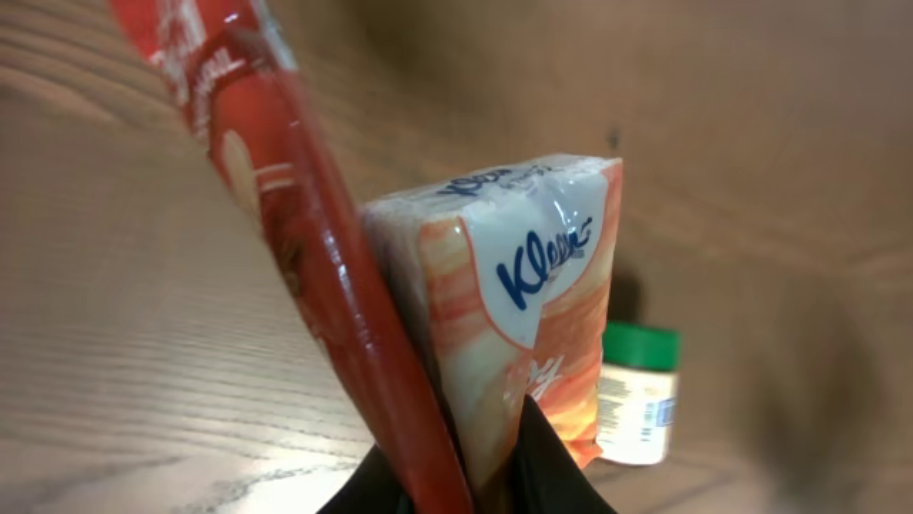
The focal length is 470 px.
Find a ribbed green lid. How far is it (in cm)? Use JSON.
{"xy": [638, 347], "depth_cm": 27.4}
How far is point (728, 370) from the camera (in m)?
0.373
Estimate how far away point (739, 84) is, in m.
0.367
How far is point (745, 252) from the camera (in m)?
0.374
